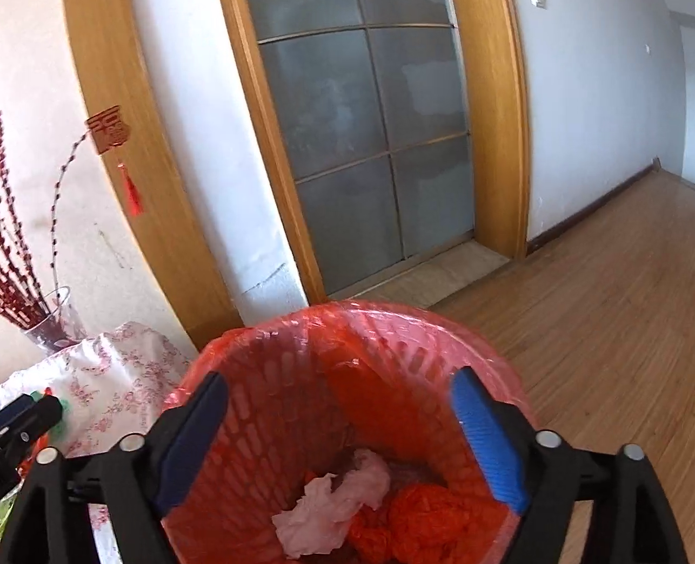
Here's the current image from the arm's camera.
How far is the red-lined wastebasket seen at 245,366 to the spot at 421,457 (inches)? 9.6
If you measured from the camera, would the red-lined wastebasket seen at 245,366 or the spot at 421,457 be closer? red-lined wastebasket seen at 245,366
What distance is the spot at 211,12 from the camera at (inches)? 20.4
